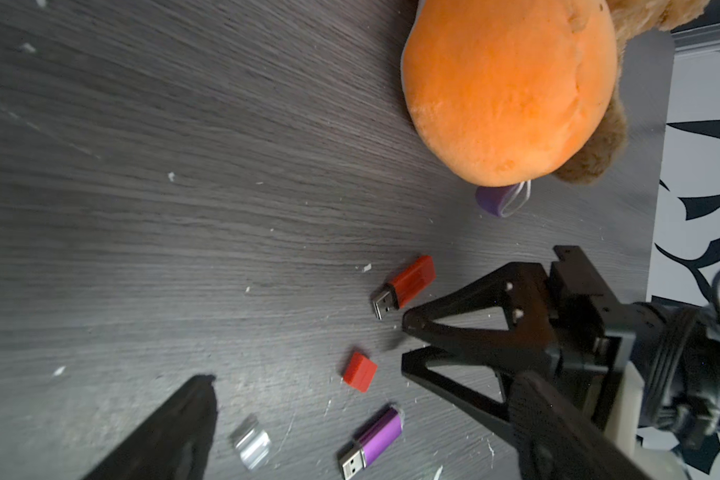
[request] So if I just push forward from here, do I pass within 30 mm of the red plastic USB drive? Reply YES or NO.
[reply] NO
[request] What is the remaining forward travel for the fingers to reach the red plastic USB drive?
[reply] approximately 108 mm
